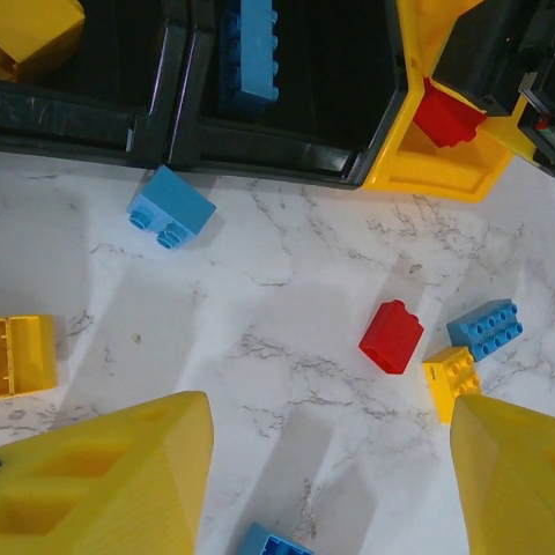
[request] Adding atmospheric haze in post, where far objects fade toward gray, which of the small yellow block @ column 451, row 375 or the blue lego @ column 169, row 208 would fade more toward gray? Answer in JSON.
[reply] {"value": "the small yellow block"}
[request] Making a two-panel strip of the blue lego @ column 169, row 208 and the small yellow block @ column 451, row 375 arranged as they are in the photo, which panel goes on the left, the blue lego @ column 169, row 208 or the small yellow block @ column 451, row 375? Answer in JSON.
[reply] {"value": "the blue lego"}
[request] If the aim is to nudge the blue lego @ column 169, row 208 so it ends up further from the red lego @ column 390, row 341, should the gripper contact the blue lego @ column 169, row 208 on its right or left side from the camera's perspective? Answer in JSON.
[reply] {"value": "right"}
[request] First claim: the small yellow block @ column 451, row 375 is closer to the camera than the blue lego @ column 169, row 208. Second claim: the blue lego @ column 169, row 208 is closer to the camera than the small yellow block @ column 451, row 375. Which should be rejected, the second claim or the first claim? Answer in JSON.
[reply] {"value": "the first claim"}
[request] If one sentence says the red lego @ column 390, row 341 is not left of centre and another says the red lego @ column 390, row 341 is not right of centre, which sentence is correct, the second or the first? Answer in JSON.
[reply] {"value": "the first"}
